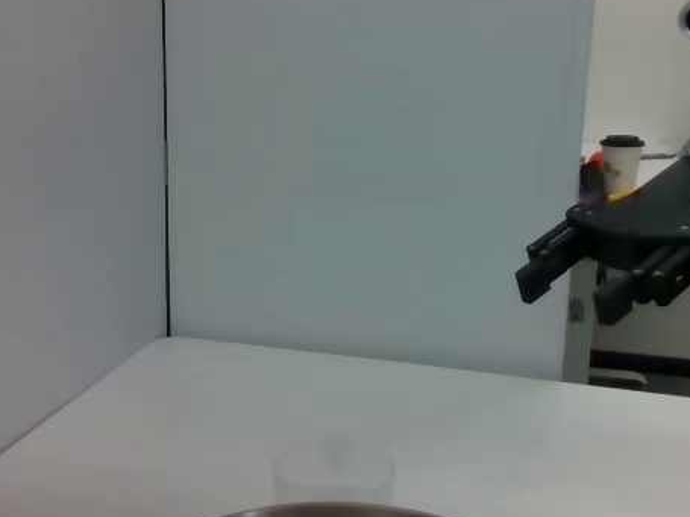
1. Let me know the depth of the cup at (332, 473).
[A] 68.1 cm [B] 20.8 cm [C] 37.7 cm
A
2. What distance is there between the cup at (332, 473) and the surface at (367, 194)?
[A] 13.5 cm [B] 64.1 cm [C] 29.4 cm [D] 139.7 cm
C
3. Range to the surface at (387, 338)?
[A] 90.8 cm [B] 53.3 cm
A
4. Depth of the surface at (367, 194) from the viewer?
[A] 141.4 cm [B] 87.7 cm [C] 367.5 cm [D] 227.9 cm
B
5. What's the as-the-crow-flies distance from the surface at (625, 67) to the surface at (147, 335)?
[A] 193.7 cm [B] 68.8 cm [C] 115.4 cm
A
6. How far into the scene is the surface at (147, 335), counting from the camera?
[A] 49.7 cm [B] 92.5 cm
B
7. Tell which is farther away: the surface at (341, 190) or the surface at (625, 67).
[A] the surface at (341, 190) [B] the surface at (625, 67)
B
